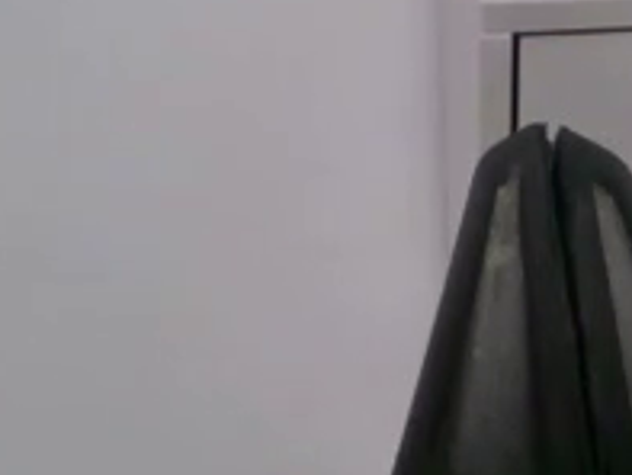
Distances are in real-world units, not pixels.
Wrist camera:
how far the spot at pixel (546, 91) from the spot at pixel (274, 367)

approx. 18.4in

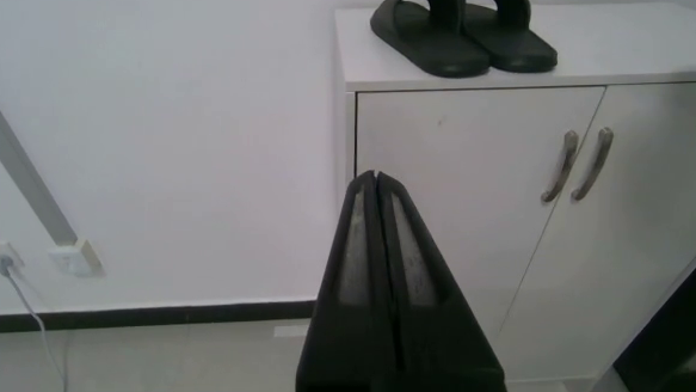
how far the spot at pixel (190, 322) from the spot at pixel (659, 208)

approx. 35.4in

